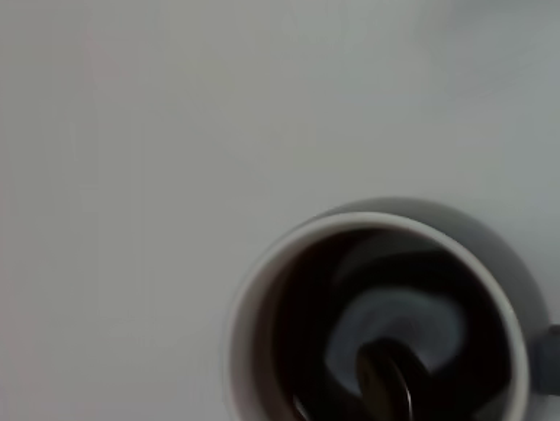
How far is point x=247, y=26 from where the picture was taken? Somewhere near 336 millimetres.
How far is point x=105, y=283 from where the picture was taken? Somewhere near 349 millimetres.
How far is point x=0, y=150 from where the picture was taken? Somewhere near 364 millimetres.
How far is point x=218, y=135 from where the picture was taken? Somewhere near 338 millimetres.
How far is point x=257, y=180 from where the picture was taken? Somewhere near 333 millimetres.
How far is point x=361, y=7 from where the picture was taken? Somewhere near 324 millimetres.
